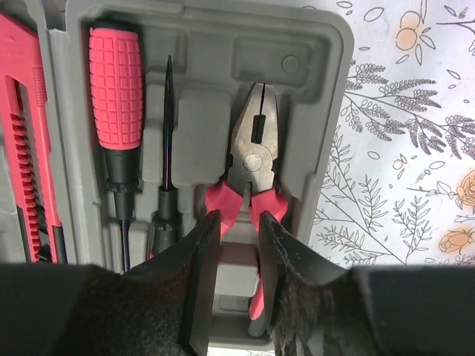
The way the flower-printed table cover at [396, 203] must go, vertically in the frame, to land at the thicker pink-red-handled screwdriver at [114, 46] is up.
Distance to the camera of the flower-printed table cover at [396, 203], compared with the thicker pink-red-handled screwdriver at [114, 46]: farther.
The pliers at [253, 150] reaches the thicker pink-red-handled screwdriver at [114, 46] after moving, by the camera's directions, 6.0 centimetres to the left, 4.2 centimetres up and 2.1 centimetres back.
The photo shows the thicker pink-red-handled screwdriver at [114, 46], relative to the grey plastic hinged case at [226, 46], on the left.
On the horizontal axis of the image, the flower-printed table cover at [396, 203] is positioned relative to the gripper on the right.
the on-screen vertical direction for getting the grey plastic hinged case at [226, 46] to the pliers at [253, 150] is down
